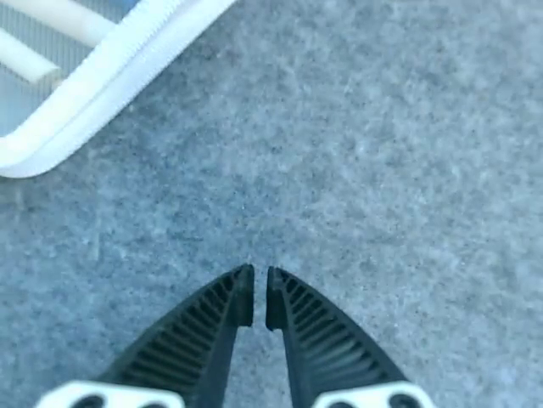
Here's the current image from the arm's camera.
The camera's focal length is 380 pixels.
Measured from the camera, the spot at pixel 147,306 is 135 mm away.
The straight-line distance between the spot at pixel 494,152 and the spot at pixel 147,306 is 138 mm.
In terms of distance to the camera, between the spot at pixel 230,78 and the spot at pixel 137,26 the larger belongs to the spot at pixel 230,78.
From the viewpoint of this photo, the spot at pixel 494,152 is 144 mm away.
